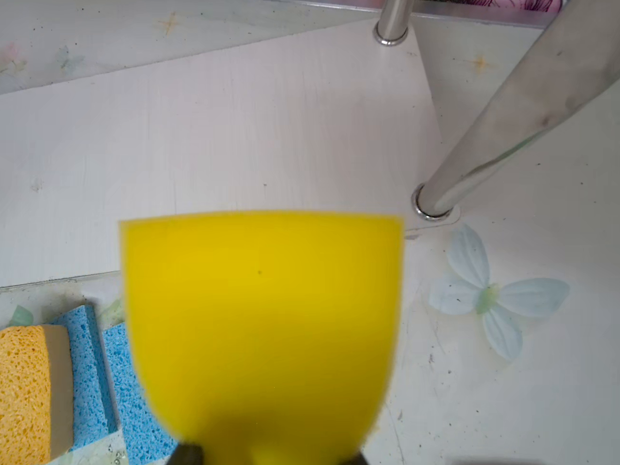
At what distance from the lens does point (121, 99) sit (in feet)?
0.987

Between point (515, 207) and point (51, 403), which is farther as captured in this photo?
point (515, 207)

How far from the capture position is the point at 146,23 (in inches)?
16.12

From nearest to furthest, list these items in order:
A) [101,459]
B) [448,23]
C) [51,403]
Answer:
[51,403] < [101,459] < [448,23]

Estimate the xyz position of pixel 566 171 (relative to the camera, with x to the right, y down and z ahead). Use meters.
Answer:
(0.243, -0.054, 0.353)

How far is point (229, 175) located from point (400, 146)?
0.148 m

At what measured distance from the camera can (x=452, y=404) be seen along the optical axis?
29.4 centimetres

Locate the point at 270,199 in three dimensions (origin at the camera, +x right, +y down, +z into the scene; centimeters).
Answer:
(-3.6, -2.5, 27.3)

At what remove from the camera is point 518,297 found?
0.320 meters

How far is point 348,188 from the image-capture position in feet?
0.907

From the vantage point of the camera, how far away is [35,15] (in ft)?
1.369

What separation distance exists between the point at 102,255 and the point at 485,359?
34.8 centimetres

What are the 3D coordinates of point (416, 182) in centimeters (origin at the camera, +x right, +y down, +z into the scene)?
(8.4, -3.7, 27.8)

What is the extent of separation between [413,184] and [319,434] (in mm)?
234

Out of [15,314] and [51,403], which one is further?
[15,314]

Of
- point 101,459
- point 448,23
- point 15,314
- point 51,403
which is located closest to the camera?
point 51,403

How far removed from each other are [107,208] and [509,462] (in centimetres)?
39.8

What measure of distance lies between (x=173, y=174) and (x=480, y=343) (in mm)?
310

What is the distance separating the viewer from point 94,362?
0.281m

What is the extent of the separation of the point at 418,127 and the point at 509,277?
15.6 centimetres

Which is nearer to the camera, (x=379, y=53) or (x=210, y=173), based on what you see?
(x=210, y=173)

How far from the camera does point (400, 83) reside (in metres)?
0.304

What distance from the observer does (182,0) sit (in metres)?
0.419
